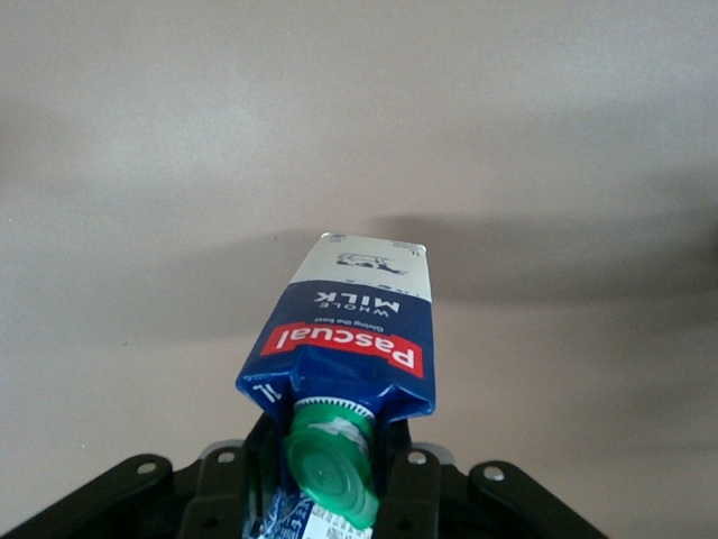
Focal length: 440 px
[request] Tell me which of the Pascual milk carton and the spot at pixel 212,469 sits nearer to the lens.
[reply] The spot at pixel 212,469
